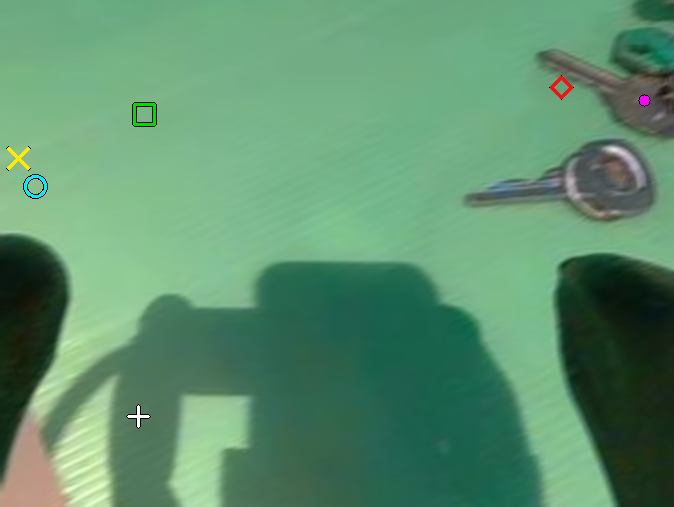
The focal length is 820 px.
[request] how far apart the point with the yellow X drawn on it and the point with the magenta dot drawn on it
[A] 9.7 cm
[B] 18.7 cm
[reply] B
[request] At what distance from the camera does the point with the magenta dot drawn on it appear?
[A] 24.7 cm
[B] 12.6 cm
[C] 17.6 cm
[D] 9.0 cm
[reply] A
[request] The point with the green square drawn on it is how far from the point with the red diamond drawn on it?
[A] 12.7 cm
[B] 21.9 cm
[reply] A
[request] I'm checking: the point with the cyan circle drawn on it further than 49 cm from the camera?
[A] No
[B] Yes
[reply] A
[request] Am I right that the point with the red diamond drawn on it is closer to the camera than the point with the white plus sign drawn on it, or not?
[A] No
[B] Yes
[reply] A
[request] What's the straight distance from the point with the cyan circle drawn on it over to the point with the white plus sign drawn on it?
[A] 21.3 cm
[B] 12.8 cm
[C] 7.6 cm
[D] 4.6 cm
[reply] C
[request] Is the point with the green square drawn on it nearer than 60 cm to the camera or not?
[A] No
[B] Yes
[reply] B
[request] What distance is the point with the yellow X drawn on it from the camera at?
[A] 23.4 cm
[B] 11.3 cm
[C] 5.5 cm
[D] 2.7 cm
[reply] A
